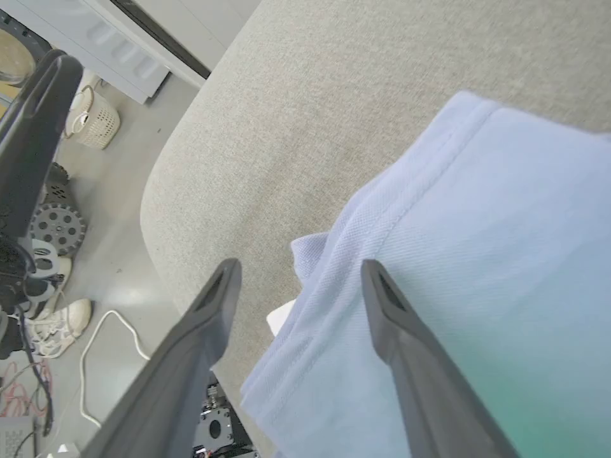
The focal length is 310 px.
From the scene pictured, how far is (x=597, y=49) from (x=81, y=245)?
182.4cm

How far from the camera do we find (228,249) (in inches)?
9.80

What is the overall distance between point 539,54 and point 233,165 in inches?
8.78

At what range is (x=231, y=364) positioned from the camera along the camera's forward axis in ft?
0.701

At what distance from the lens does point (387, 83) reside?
0.214 m

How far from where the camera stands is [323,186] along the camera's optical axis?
0.214m

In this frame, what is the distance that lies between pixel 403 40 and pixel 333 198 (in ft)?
0.413

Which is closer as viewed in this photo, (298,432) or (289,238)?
(298,432)

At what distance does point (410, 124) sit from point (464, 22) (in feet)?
0.265

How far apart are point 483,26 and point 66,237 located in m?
1.748

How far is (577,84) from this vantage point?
0.151m

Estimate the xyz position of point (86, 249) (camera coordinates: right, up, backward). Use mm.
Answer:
(-1020, -94, -1436)

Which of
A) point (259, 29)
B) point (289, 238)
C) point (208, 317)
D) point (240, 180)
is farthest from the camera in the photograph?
point (259, 29)

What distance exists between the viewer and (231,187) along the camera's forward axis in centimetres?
26.7

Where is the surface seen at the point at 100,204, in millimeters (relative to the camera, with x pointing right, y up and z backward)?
(-1035, 124, -1556)

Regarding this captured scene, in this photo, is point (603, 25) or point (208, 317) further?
point (603, 25)

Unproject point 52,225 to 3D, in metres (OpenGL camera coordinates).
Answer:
(-1.140, 0.016, -1.375)

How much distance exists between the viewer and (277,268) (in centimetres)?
21.5

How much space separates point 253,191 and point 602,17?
235mm

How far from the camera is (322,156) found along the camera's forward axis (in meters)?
0.223

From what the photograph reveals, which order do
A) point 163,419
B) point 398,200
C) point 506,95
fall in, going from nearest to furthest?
1. point 163,419
2. point 398,200
3. point 506,95

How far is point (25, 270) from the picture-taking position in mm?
156

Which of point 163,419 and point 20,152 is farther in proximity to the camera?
point 20,152
